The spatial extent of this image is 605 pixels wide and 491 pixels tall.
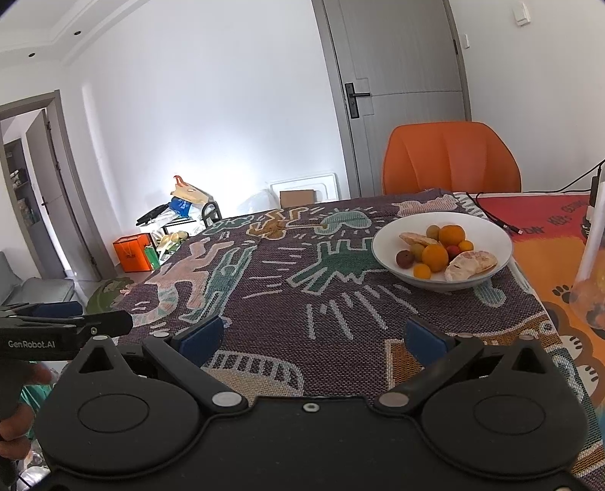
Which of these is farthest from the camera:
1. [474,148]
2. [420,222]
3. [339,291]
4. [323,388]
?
[474,148]

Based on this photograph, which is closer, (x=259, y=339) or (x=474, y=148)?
(x=259, y=339)

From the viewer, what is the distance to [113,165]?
7.072ft

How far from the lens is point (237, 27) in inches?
58.45

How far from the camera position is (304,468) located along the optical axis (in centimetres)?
3.7

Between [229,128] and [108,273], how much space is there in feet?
6.553

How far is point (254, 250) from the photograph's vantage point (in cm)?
53.8

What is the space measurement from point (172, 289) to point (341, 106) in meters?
1.590

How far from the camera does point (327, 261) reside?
454mm

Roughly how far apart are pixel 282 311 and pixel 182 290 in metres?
0.208

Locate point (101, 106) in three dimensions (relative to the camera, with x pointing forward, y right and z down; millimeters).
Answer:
(1893, -1865, -1290)

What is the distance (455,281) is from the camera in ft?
0.920

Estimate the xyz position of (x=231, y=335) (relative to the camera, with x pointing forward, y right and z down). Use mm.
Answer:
(342, -90, 113)

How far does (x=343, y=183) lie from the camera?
188.3 cm

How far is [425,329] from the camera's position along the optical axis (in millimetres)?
104

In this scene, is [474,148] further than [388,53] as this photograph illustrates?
No

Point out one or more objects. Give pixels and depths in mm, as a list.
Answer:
- white bowl (387, 234): 427 mm
- orange cloth (551, 242): 353 mm
- orange chair (452, 158): 823 mm

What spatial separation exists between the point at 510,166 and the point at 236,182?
1.762m
